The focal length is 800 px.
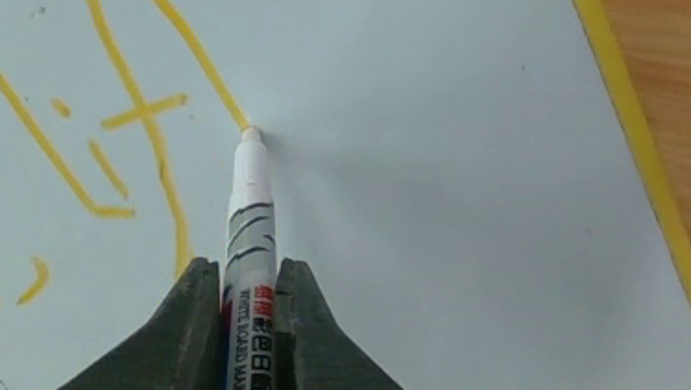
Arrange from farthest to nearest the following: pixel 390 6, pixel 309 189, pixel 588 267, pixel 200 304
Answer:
1. pixel 588 267
2. pixel 309 189
3. pixel 390 6
4. pixel 200 304

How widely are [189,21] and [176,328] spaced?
0.10 metres

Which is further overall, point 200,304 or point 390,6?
point 390,6

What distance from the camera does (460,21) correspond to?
18.7cm

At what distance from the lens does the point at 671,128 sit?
12.91 inches

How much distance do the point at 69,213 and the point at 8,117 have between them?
0.03 meters

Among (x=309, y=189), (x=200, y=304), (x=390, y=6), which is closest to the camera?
(x=200, y=304)

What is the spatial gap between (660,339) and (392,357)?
79 mm

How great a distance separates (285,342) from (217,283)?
0.03m

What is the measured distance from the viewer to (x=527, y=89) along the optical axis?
19.7cm

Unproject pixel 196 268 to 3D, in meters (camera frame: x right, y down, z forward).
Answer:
(-0.026, 0.013, 0.136)

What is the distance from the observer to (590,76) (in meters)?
0.20

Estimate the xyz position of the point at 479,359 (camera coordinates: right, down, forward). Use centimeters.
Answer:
(3.9, 4.9, 24.1)

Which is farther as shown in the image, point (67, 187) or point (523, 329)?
point (523, 329)

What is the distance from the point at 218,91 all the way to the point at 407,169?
0.171 ft

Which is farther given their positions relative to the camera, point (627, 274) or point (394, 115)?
point (627, 274)

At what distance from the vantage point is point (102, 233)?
20.7 centimetres

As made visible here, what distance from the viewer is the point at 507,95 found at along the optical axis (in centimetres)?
19.8

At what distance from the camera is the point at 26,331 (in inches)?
8.60

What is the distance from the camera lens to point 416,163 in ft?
0.67

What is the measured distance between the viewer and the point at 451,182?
0.685 ft

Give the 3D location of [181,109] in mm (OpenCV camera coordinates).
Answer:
(-40, -21, 192)
